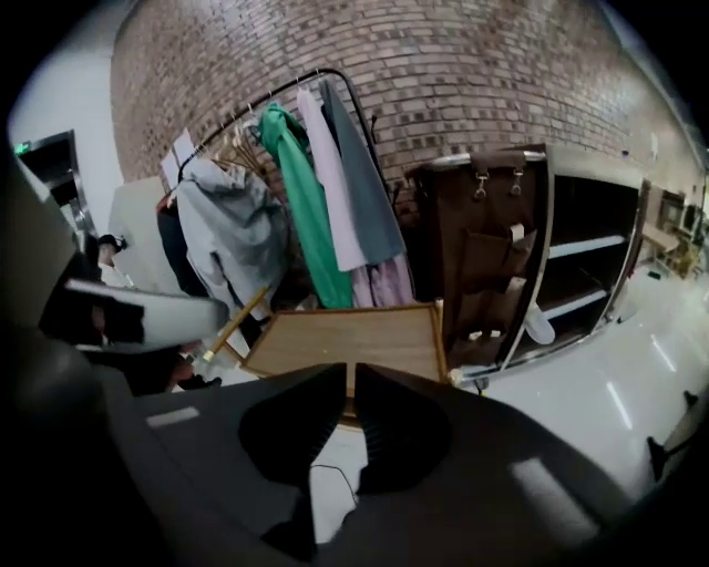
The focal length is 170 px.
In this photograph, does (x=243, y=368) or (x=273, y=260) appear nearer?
(x=243, y=368)

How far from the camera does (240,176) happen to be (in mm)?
646

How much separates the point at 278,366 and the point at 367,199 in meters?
0.566

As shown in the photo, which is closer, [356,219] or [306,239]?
[356,219]

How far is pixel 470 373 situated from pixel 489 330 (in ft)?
1.161

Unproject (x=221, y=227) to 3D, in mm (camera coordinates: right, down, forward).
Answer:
(-581, -239, 595)

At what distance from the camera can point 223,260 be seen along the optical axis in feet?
1.857

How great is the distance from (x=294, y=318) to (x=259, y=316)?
0.197m

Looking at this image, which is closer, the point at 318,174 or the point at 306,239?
the point at 318,174

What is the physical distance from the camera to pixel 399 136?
0.629 meters

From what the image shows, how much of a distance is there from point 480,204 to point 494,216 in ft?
0.180

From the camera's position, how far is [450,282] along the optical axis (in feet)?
1.587

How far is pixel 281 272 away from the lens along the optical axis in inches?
36.60

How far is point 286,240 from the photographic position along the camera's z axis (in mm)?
958

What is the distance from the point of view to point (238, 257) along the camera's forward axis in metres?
0.677

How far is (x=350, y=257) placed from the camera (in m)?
0.484

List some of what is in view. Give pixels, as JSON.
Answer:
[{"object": "slipper", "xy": [540, 323]}]

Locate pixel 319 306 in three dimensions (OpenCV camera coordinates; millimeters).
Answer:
(-235, 161, 1104)
